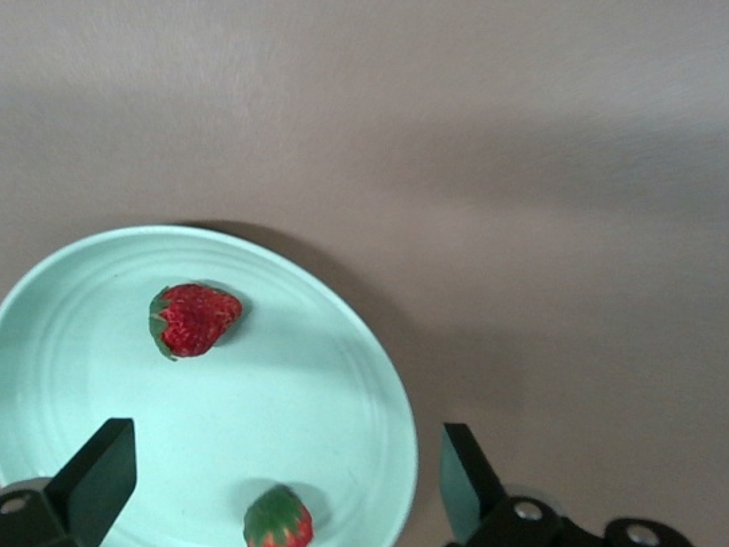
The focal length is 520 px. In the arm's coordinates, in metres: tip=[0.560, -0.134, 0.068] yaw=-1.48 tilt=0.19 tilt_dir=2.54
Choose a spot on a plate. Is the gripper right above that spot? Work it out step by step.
Plate: at (297, 403)
Going straight down, the gripper lands at: (316, 360)
Error right in the picture: about -0.010 m
Error up in the picture: about -0.021 m
Picture right, in the arm's axes = (cos(yaw), sin(yaw)) = (cos(-1.48), sin(-1.48)) = (0.091, -0.996)
Picture up, in the arm's axes = (-sin(yaw), cos(yaw)) = (0.996, 0.091)
Move = error right * picture right + error up * picture up = -0.010 * (0.091, -0.996) + (-0.021) * (0.996, 0.091) = (-0.022, 0.008) m
Target = tip + move = (0.560, -0.134) + (-0.022, 0.008) = (0.538, -0.126) m
Length of the move = sqrt((-0.022)^2 + 0.008^2) = 0.023 m
Lined up (within 0.02 m)? 0.023 >= 0.02, so no
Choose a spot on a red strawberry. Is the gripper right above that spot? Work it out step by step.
Red strawberry: at (190, 313)
Going straight down, the gripper lands at: (316, 360)
Error right in the picture: about -0.048 m
Error up in the picture: about 0.029 m
Picture right, in the arm's axes = (cos(yaw), sin(yaw)) = (cos(-1.48), sin(-1.48)) = (0.091, -0.996)
Picture up, in the arm's axes = (-sin(yaw), cos(yaw)) = (0.996, 0.091)
Move = error right * picture right + error up * picture up = -0.048 * (0.091, -0.996) + 0.029 * (0.996, 0.091) = (0.025, 0.050) m
Target = tip + move = (0.560, -0.134) + (0.025, 0.050) = (0.585, -0.084) m
Length of the move = sqrt(0.025^2 + 0.050^2) = 0.056 m
Lined up (within 0.02 m)? 0.056 >= 0.02, so no
